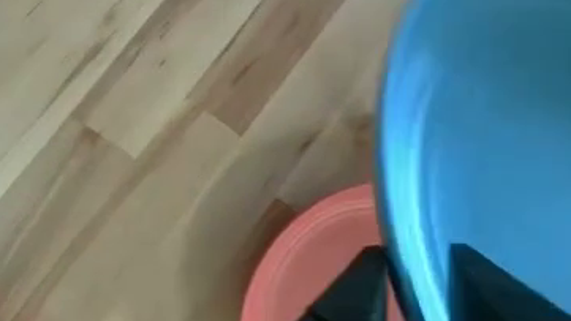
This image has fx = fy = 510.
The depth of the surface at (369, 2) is 37 centimeters.
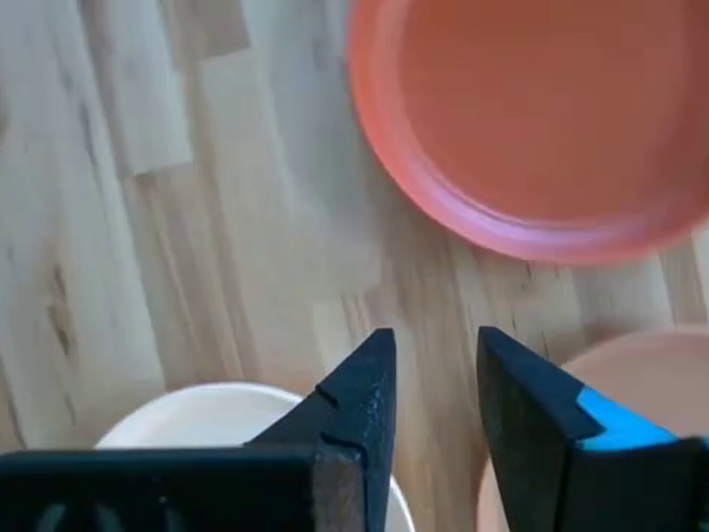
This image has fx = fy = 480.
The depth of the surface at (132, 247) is 27 centimeters.
